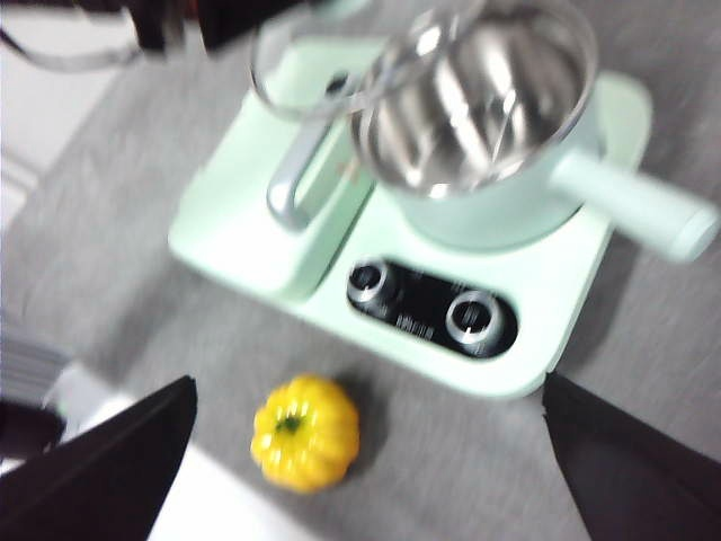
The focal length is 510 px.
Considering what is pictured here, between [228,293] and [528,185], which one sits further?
[228,293]

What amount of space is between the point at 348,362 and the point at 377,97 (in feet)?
0.707

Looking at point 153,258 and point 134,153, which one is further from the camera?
point 134,153

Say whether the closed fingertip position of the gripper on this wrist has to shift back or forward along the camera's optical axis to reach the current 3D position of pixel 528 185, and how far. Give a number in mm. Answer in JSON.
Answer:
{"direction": "forward", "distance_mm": 168}

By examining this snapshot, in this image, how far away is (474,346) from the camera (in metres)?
0.323

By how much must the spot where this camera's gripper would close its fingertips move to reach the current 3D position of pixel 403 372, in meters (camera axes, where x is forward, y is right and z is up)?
(0.285, 0.027, -0.054)

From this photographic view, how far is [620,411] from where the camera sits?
100mm

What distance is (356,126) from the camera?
0.344m

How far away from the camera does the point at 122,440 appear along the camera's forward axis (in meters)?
0.092

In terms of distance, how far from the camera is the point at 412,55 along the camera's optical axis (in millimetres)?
340

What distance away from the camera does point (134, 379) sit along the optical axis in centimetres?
53.1

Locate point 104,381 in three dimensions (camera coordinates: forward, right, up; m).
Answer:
(0.548, -0.285, -0.121)

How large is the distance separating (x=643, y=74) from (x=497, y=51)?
19.2 centimetres

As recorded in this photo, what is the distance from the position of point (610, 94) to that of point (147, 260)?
1.671 ft

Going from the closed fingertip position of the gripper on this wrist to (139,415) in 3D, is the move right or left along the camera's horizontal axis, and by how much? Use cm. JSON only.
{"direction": "left", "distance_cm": 4.6}

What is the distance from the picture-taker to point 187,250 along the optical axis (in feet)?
1.467

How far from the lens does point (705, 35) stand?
1.364 ft

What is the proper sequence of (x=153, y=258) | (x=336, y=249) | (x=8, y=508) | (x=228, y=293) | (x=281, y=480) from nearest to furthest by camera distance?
1. (x=8, y=508)
2. (x=281, y=480)
3. (x=336, y=249)
4. (x=228, y=293)
5. (x=153, y=258)

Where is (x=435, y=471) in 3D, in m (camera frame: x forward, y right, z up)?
(0.365, 0.047, -0.145)

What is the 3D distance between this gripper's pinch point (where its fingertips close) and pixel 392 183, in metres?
0.204

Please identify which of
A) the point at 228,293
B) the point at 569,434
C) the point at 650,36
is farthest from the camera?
the point at 228,293

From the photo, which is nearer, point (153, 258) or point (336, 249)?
point (336, 249)

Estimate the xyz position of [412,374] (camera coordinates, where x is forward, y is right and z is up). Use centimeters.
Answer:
(40.3, 3.4, -8.4)

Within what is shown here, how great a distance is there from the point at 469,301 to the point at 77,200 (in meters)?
0.636

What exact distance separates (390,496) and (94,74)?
0.810 m

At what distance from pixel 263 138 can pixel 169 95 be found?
14.40 inches

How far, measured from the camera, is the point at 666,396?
0.323 meters
